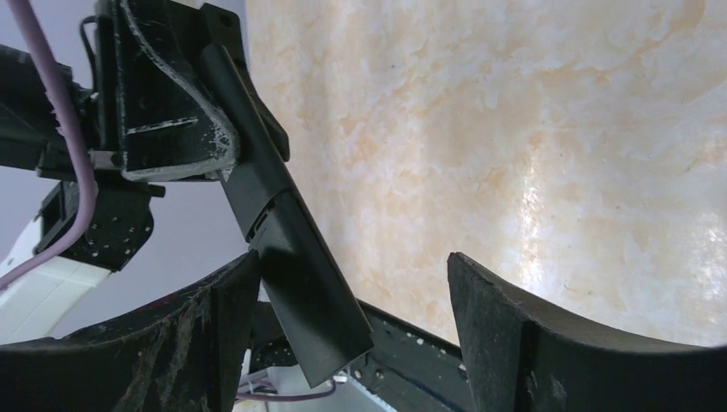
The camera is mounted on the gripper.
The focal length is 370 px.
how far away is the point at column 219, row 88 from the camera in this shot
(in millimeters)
About 164 mm.
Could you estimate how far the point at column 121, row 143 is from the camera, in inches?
The camera is 7.3 in from the point at column 121, row 143.
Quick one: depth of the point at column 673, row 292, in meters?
Close to 0.236 m.
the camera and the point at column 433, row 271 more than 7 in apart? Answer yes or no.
Yes.
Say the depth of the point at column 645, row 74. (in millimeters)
Approximately 233 mm.
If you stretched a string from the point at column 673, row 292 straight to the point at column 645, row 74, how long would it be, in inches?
Straight line: 5.5 in.
